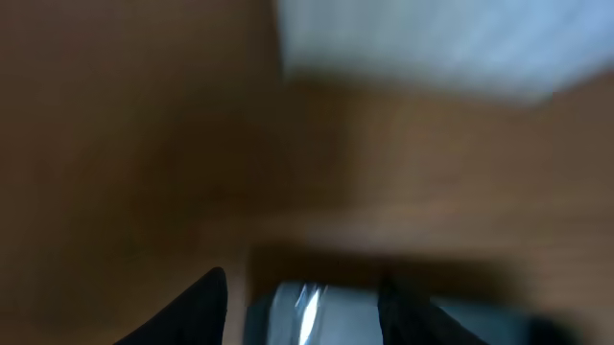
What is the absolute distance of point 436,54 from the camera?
0.23m

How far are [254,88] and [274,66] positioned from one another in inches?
0.89

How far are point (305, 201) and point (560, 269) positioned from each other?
0.622 ft

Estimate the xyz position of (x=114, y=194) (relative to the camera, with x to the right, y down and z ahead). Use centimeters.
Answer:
(-13.6, 1.5, 22.4)

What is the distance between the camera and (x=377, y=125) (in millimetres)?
230

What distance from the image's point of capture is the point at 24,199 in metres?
0.22

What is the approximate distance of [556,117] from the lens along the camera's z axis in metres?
0.23

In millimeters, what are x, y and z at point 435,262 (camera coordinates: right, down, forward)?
(95, 63, 220)

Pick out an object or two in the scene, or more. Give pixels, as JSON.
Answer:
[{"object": "clear test tube", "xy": [298, 306]}]

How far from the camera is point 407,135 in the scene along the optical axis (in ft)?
0.75

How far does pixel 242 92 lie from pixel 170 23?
0.259 ft

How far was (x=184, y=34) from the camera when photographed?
23.6 centimetres

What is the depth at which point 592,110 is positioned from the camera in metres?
0.23

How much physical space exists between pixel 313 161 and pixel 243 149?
52 millimetres

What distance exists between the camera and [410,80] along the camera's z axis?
0.23 metres
